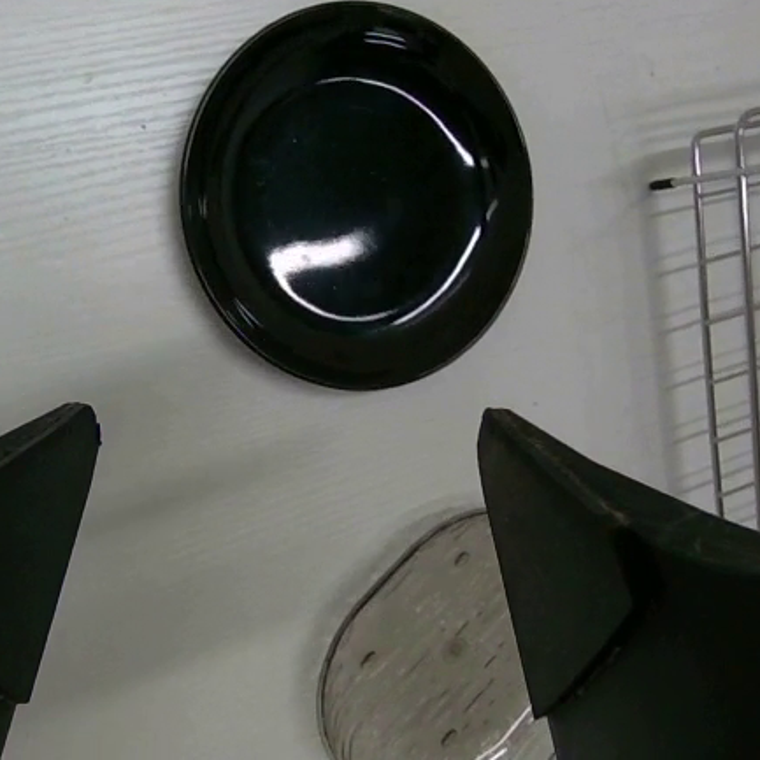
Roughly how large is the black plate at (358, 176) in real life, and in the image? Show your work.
True span ≈ 14.8 cm
Edges: (356, 2), (356, 388)
Span in pixels = 388 − 2 = 386 px
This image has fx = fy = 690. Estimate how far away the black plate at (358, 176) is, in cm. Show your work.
Depth = focal length × true span ÷ span in pixels = 690 × 14.8 ÷ 386 = 26.5 cm
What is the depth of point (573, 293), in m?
0.330
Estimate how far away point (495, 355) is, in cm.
31.9
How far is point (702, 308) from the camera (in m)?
0.351
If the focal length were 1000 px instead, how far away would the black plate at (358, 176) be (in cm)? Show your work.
Depth = focal length × true span ÷ span in pixels = 1000 × 14.8 ÷ 386 = 38.3 cm
